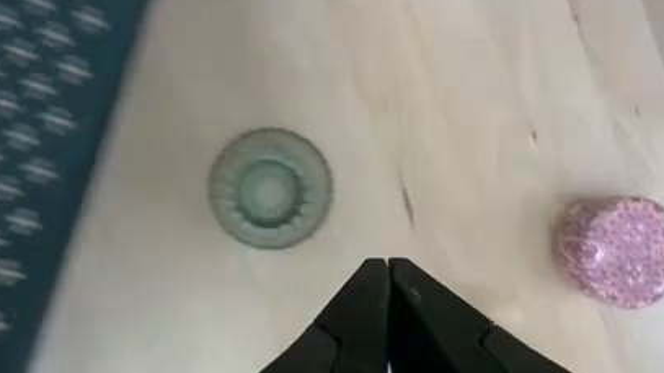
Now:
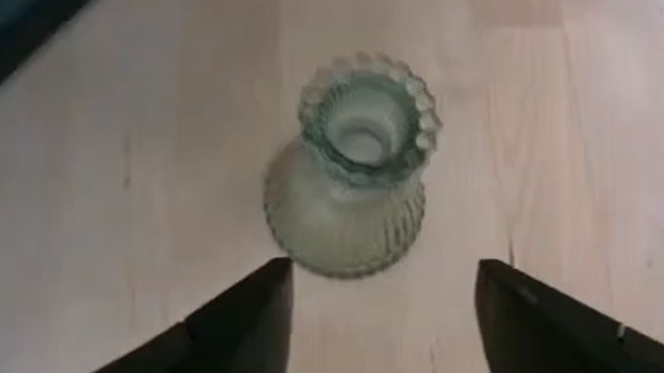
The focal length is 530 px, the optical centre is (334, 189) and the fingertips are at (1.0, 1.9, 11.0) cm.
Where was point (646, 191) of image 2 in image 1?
[491, 104]
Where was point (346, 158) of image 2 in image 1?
[259, 219]
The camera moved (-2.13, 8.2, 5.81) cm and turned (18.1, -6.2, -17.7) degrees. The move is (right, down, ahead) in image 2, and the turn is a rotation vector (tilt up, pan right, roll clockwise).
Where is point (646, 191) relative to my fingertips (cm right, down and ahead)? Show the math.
Same point in image 1: (491, 104)
Lens distortion: small
Corrected for the turn = (491, 104) rotated by (-18.1, 6.2, 17.7) degrees = (551, 335)
Parallax in y = 335 - 191 = 144 px
Pixels from centre = 335 - 189 = 146 px
Depth = (focal length * move down - pixels from centre * move ahead) / parallax = (530 * 8.2 - 146 * 5.81) / 144 = (4346 - 848.26) / 144 = 3497.74 / 144 = 24.3 cm
Right of the camera ~ 14.5 cm
Down from the camera ~ 0.1 cm
From the fingertips = (right, down, depth) - fingertips = (14.5, 0.1, 24.3) - (1.0, 1.9, 11.0) = (13.5, -1.8, 13.3) cm
Between the fingers? no
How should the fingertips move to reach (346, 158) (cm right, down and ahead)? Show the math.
Same point in image 1: (259, 219)
Lens distortion: small
Corrected for the turn = (259, 219) rotated by (-18.1, 6.2, 17.7) degrees = (281, 375)
Parallax in y = 375 - 158 = 217 px
Pixels from centre = 375 - 189 = 186 px
Depth = (focal length * move down - pixels from centre * move ahead) / parallax = (530 * 8.2 - 186 * 5.81) / 217 = (4346 - 1080.66) / 217 = 3265.34 / 217 = 15.0 cm
Right of the camera = (x - centre x) * depth / focal length = (346 - 334) * 15.0 / 530 = 0.3 cm
Down from the camera = (y - centre y) * depth / focal length = (158 - 189) * 15.0 / 530 = -0.9 cm
From the fingertips = (right, down, depth) - fingertips = (0.3, -0.9, 15.0) - (1.0, 1.9, 11.0) = (-0.7, -2.8, 4.0) cm
Between the fingers? no
